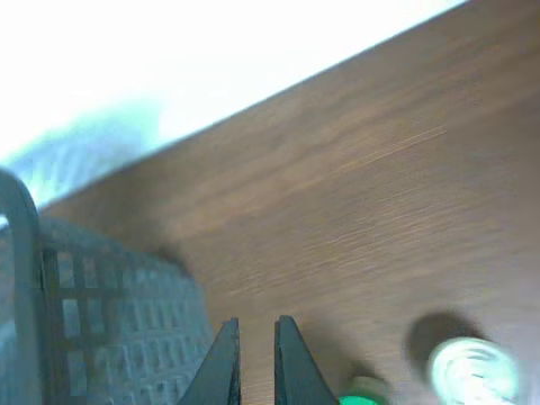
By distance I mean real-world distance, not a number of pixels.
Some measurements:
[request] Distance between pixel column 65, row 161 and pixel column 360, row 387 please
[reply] about 18.7 inches
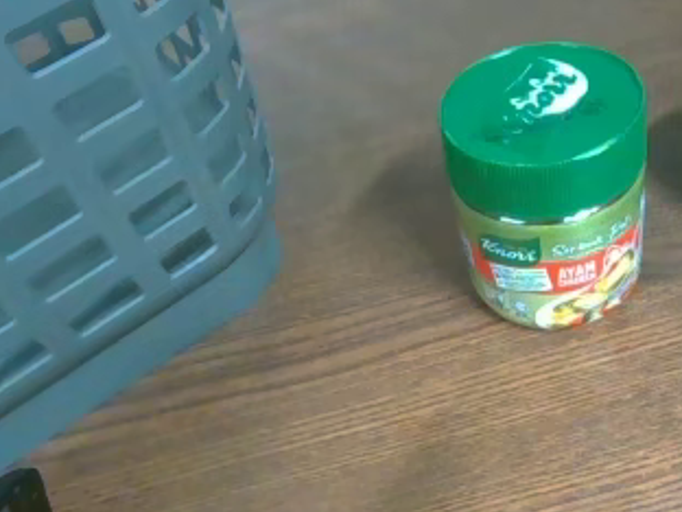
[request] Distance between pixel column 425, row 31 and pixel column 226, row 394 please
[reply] about 10.2 inches
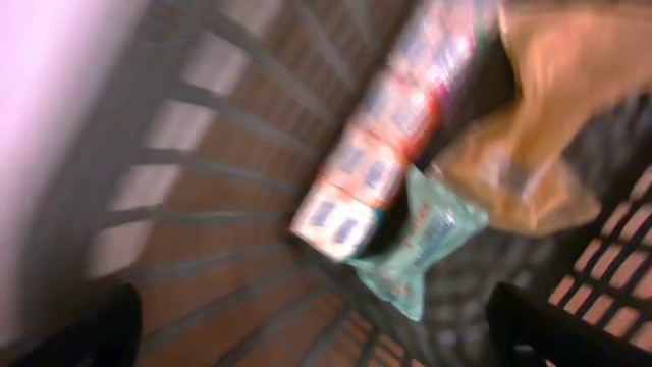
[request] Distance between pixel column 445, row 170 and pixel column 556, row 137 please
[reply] about 3.9 inches
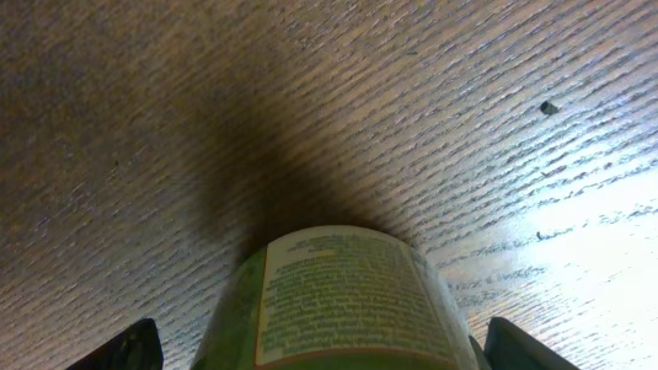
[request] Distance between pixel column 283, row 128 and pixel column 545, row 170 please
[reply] about 2.7 inches
